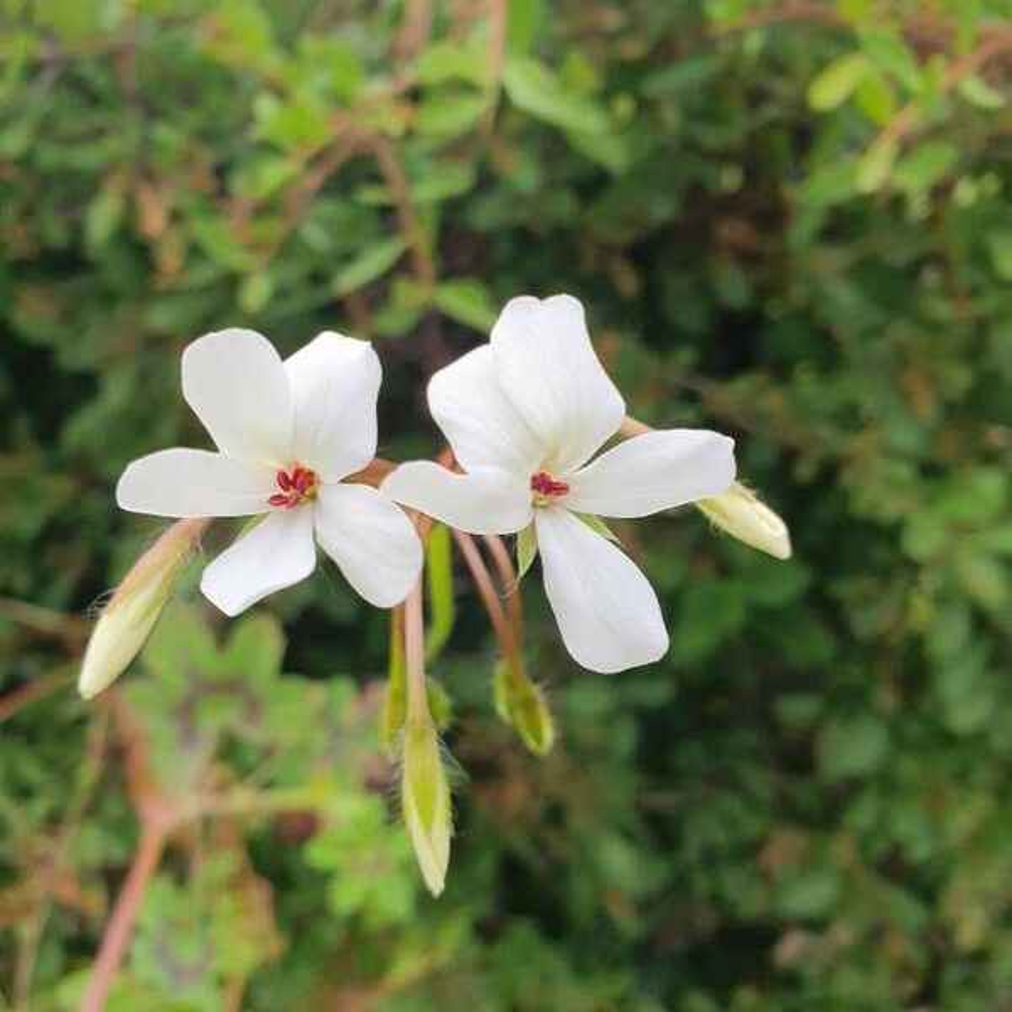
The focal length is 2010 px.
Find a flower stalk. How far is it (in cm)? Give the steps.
Position in the image: (424, 761)
Endpoints: (414, 589), (434, 893)
Size in the image = √((434 − 414)² + (893 − 589)²) = 305 px
Real size ≈ 4.2 cm
Depth = focal length × real size ÷ size in the image = 2010 × 4.2 ÷ 305 = 27.7 cm
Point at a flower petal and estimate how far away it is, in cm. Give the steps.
Position in the image: (555, 378)
Endpoints: (522, 296), (587, 459)
Size in the image = √((587 − 522)² + (459 − 296)²) = 175 px
Real size ≈ 2.2 cm
Depth = focal length × real size ÷ size in the image = 2010 × 2.2 ÷ 175 = 25.3 cm
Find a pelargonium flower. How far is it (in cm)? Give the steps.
Position in the image: (557, 474)
Endpoints: (493, 329), (662, 653)
Size in the image = √((662 − 493)² + (653 − 329)²) = 365 px
Real size ≈ 4.6 cm
Depth = focal length × real size ÷ size in the image = 2010 × 4.6 ÷ 365 = 25.3 cm
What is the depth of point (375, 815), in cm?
40.0
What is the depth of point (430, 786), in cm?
27.4
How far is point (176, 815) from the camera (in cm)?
41.3
